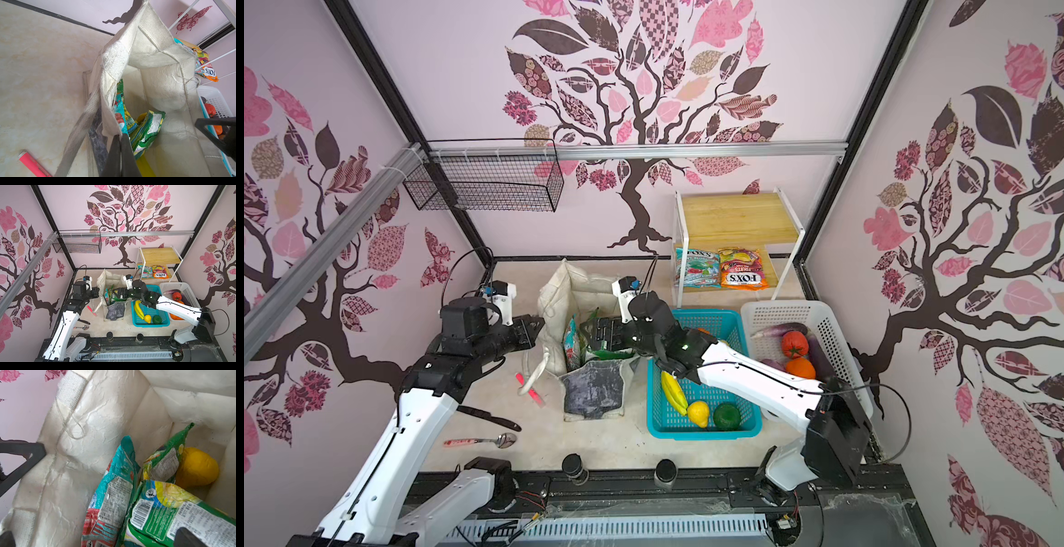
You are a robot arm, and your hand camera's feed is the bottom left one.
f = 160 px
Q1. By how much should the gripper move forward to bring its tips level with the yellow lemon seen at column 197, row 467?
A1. 16 cm along the approach axis.

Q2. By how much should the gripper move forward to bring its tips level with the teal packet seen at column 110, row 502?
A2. 10 cm along the approach axis.

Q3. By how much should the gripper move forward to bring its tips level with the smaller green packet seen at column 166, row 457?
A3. 14 cm along the approach axis.

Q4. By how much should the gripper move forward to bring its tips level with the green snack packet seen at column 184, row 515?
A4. 6 cm along the approach axis.

